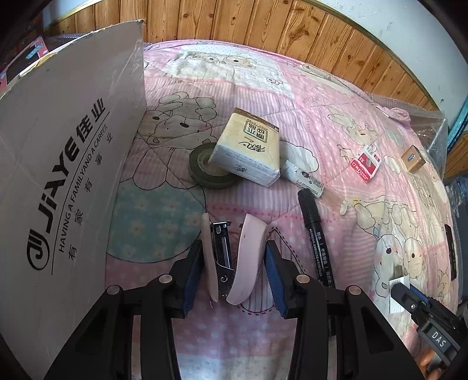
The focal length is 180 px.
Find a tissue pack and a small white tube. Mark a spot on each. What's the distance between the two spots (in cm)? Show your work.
Tissue pack: at (249, 146), depth ≈ 13.9 cm
Small white tube: at (304, 180), depth ≈ 16.5 cm
Gap in the image plane ≈ 6.2 cm
Depth gap = 16.5 - 13.9 = 2.6 cm
Total distance = √(gap in the image plane² + depth gap²) = √(6.2² + 2.6²) = 6.7 cm
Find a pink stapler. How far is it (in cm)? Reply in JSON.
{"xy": [249, 258], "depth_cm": 10.5}
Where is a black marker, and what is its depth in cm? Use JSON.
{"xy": [317, 243], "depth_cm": 13.5}
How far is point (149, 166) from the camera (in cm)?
15.3
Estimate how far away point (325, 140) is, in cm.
22.3
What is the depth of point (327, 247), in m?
0.13
